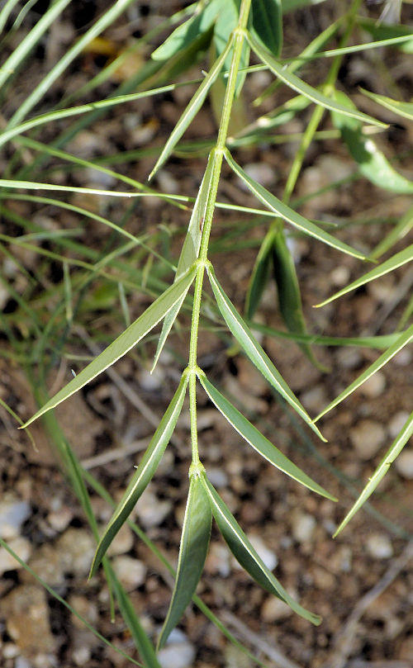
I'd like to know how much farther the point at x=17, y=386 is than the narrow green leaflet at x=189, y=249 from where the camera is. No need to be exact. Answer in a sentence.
The point at x=17, y=386 sits 13 cm further back.
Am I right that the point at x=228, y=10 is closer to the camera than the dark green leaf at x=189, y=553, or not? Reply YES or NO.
NO
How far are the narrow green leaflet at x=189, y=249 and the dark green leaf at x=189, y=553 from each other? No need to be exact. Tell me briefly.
~7 cm
